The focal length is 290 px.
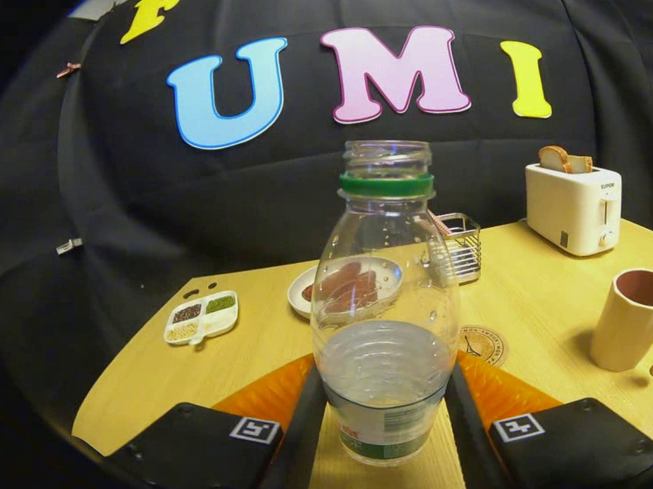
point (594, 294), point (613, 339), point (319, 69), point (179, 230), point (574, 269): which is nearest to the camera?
point (613, 339)

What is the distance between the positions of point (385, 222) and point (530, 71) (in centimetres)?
92.0

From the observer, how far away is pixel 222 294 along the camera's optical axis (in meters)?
0.522

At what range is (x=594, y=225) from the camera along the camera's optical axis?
1.020ft

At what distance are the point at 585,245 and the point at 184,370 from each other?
661mm

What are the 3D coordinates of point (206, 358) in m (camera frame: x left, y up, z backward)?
(0.179, -0.182, -0.354)

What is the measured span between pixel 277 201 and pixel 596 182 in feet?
2.057

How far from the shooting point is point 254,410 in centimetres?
9.0

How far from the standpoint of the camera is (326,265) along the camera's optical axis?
0.097 m

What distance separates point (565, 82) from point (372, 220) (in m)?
1.049

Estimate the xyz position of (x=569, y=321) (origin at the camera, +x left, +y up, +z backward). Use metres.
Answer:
(-0.276, -0.110, -0.236)

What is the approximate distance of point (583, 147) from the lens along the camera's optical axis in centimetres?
61.1

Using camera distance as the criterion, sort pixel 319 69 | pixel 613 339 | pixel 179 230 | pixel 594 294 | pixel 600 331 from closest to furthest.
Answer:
pixel 613 339, pixel 600 331, pixel 594 294, pixel 319 69, pixel 179 230

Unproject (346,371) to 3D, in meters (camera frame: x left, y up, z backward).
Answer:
(-0.005, -0.053, -0.096)

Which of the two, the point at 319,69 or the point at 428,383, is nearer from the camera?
the point at 428,383

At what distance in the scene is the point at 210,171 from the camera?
0.615 m

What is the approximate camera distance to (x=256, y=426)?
74 mm

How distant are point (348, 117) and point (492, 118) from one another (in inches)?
14.81

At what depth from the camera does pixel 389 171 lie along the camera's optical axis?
3.14 inches

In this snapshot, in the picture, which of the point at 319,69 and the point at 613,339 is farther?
the point at 319,69

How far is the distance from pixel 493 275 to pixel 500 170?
15.74 inches

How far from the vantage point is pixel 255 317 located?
0.445 m

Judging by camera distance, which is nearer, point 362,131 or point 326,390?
point 326,390
